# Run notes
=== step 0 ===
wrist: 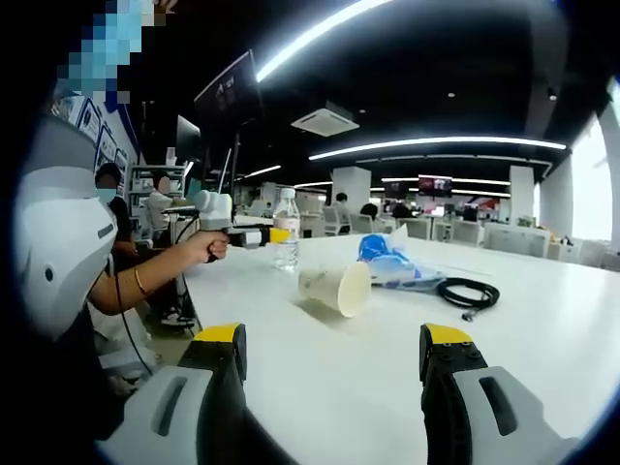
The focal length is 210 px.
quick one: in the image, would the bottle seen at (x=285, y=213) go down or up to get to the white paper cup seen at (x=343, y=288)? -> down
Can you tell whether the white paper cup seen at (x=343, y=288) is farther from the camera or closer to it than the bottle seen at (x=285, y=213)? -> closer
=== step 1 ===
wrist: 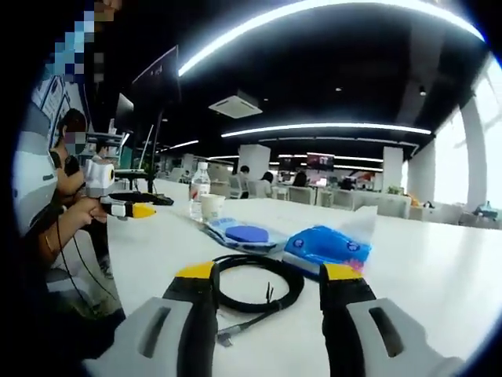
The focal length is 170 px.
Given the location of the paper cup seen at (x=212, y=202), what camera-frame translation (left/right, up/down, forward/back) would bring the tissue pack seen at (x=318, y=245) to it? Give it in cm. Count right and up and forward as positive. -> [-22.6, 5.7, 18.5]
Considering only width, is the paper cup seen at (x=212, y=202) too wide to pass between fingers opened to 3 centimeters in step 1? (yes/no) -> yes
